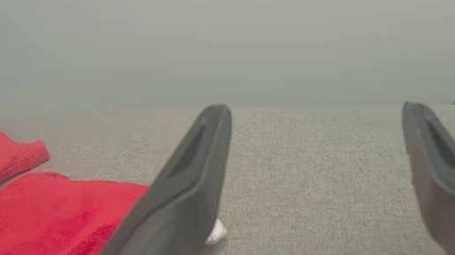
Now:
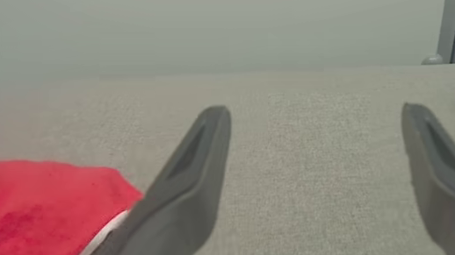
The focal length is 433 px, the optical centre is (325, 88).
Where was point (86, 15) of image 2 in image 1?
[141, 45]
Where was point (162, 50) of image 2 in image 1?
[208, 80]
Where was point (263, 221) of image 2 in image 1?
[318, 246]
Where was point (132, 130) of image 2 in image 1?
hidden
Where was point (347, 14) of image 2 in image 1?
[383, 52]
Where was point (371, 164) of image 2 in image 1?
[415, 198]
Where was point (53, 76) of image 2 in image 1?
[105, 100]
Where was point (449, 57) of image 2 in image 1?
out of view
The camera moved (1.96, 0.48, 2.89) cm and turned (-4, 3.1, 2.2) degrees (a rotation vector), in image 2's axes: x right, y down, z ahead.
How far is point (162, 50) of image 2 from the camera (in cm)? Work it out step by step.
Same point in image 1: (208, 80)
Lens distortion: small
With the camera's turn undone = (208, 80) rotated by (4, -3.1, -2.2) degrees = (181, 54)
Shift in x = 181 − 162 = 19 px
Pixels from centre = 181 − 325 = -144 px
Depth = (focal length × move right − pixels from centre × move ahead) / shift = (433 × 1.96 − (-144) × 2.89) / 19 = (848.68 − (-416.16)) / 19 = 1264.84 / 19 = 66.6 cm
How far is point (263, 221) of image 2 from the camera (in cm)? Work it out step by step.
Same point in image 1: (318, 246)
Lens distortion: small
With the camera's turn undone = (318, 246) rotated by (4, -3.1, -2.2) degrees = (300, 213)
Shift in x = 300 − 263 = 37 px
Pixels from centre = 300 − 325 = -25 px
Depth = (focal length × move right − pixels from centre × move ahead) / shift = (433 × 1.96 − (-25) × 2.89) / 37 = (848.68 − (-72.25)) / 37 = 920.93 / 37 = 24.9 cm
